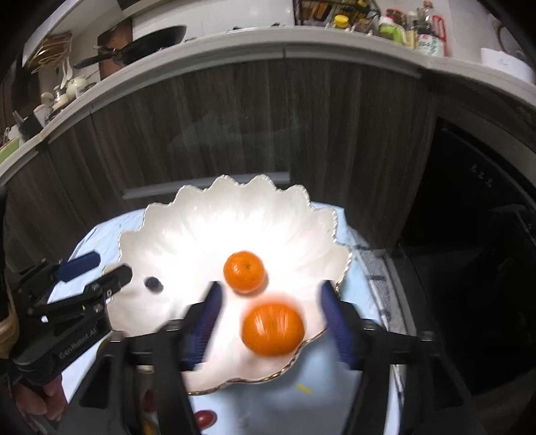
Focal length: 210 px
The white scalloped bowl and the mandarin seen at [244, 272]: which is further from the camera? Seen from the camera, of the white scalloped bowl and the mandarin seen at [244, 272] the further one is the white scalloped bowl.
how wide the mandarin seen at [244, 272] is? The mandarin seen at [244, 272] is approximately 4.4 cm in width.
